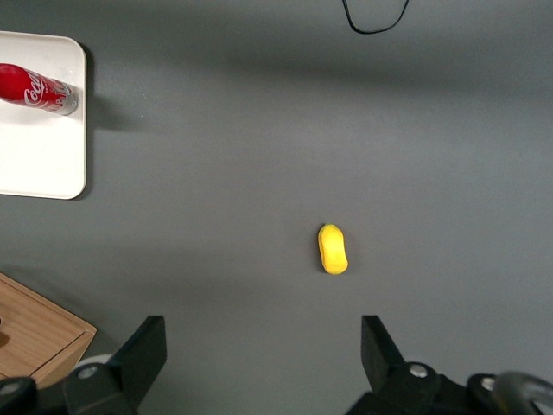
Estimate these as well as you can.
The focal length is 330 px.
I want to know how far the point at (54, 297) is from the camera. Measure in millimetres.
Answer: 606 mm
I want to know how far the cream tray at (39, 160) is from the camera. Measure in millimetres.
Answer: 572 mm
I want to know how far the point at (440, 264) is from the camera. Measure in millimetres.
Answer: 609 mm
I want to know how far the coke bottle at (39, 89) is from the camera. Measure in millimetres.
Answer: 475 mm
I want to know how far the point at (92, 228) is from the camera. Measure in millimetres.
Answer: 590 mm
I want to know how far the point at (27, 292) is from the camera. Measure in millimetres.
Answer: 594 mm
